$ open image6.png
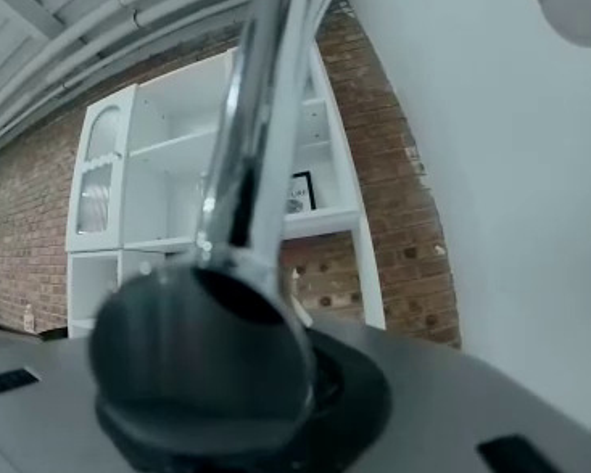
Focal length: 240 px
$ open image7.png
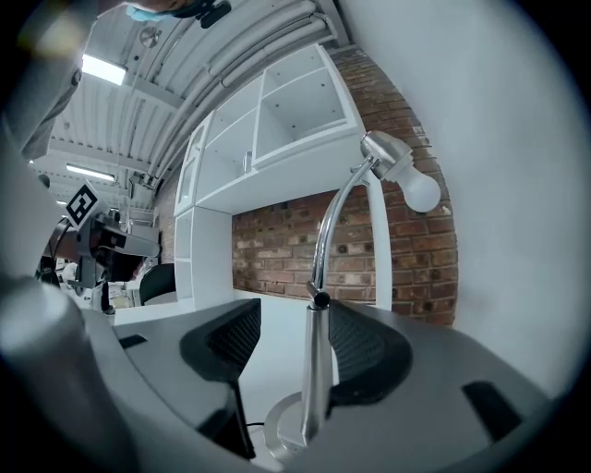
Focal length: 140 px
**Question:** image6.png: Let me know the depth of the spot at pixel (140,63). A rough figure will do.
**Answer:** About 1094 mm.

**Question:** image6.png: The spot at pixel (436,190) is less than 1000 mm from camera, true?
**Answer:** Yes

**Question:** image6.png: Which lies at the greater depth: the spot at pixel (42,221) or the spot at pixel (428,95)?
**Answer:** Looks like the spot at pixel (42,221).

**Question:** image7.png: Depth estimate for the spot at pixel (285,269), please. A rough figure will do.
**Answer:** I'd say 652 mm.

